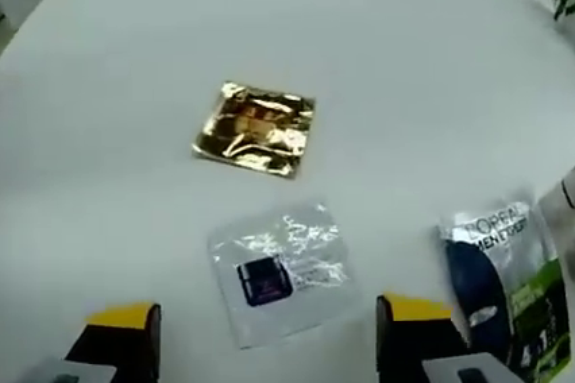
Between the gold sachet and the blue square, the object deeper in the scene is the gold sachet.
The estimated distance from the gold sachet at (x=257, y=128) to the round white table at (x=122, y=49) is 16.2 centimetres.
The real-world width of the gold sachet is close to 6.4 centimetres.
